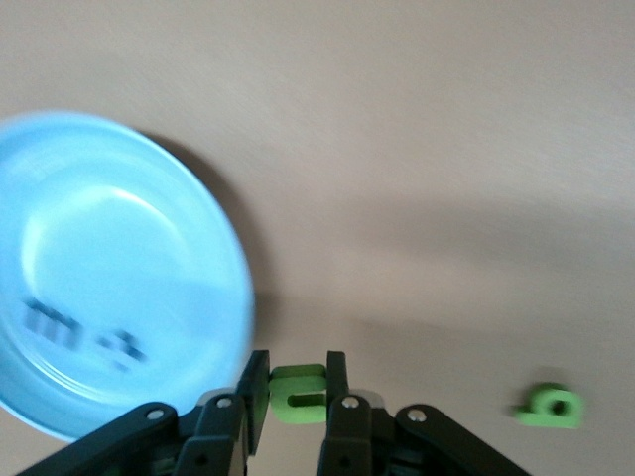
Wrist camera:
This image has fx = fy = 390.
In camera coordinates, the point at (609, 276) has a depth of 21 cm.
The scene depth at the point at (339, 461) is 9 cm.
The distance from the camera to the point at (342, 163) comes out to 21 cm.
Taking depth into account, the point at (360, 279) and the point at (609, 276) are 14 cm apart.
